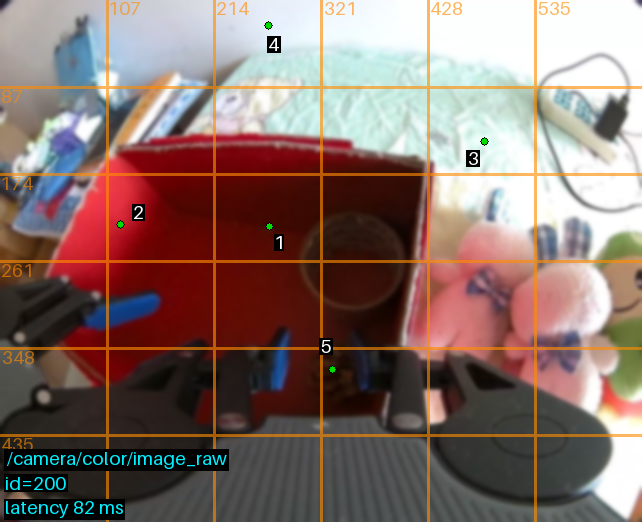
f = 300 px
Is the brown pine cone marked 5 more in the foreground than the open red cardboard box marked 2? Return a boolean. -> true
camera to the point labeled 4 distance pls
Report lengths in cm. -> 45cm
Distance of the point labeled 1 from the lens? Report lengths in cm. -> 31cm
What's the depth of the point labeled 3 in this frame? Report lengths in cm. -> 34cm
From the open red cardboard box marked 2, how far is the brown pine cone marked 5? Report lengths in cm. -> 26cm
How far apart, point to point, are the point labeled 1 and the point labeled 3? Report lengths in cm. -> 30cm
